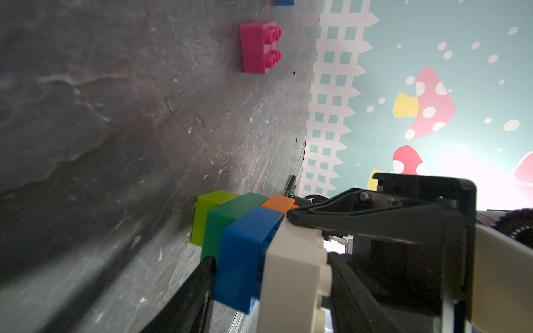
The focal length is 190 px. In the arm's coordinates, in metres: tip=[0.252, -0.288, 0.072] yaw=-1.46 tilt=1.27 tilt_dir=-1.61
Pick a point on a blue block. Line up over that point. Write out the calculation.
Blue block: at (239, 250)
Going straight down, the gripper lands at: (173, 235)
Offset right in the picture: about -0.004 m
Offset up in the picture: about 0.013 m, ignoring height (the point only appears below the landing spot because of the viewpoint)
Picture right, in the arm's axes = (cos(yaw), sin(yaw)) = (cos(-1.46), sin(-1.46)) = (0.111, -0.994)
Picture up, in the arm's axes = (-sin(yaw), cos(yaw)) = (0.994, 0.111)
Move = offset right * picture right + offset up * picture up = -0.004 * (0.111, -0.994) + 0.013 * (0.994, 0.111) = (0.012, 0.005) m
Goal = tip + move = (0.252, -0.288) + (0.012, 0.005) = (0.264, -0.283) m
Distance to move = sqrt(0.012^2 + 0.005^2) = 0.013 m
Lined up already (within 0.02 m)? 0.013 < 0.02, so yes
